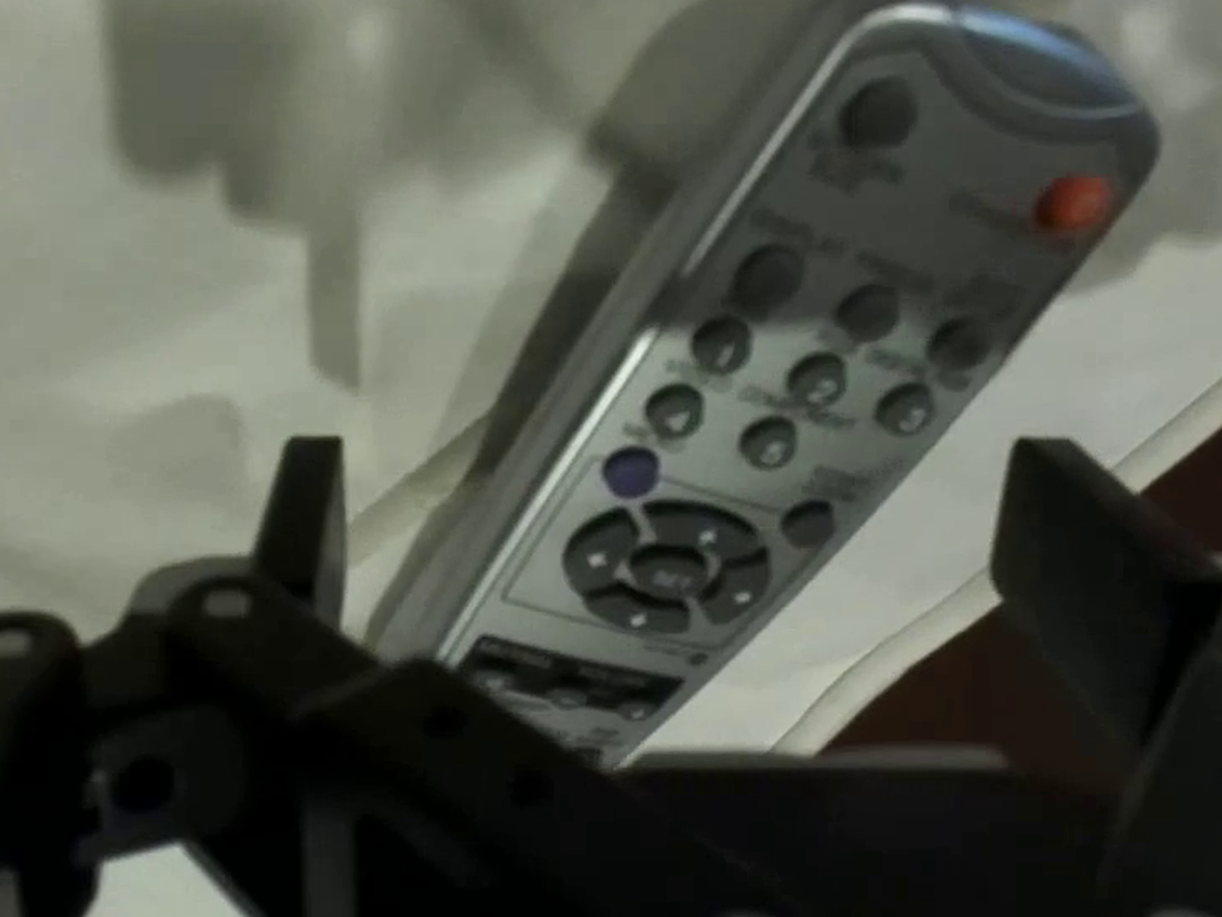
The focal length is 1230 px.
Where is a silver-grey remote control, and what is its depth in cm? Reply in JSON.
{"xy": [751, 411], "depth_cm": 15.3}
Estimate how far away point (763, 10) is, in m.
0.157
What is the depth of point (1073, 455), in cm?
14.8
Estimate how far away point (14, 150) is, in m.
0.180
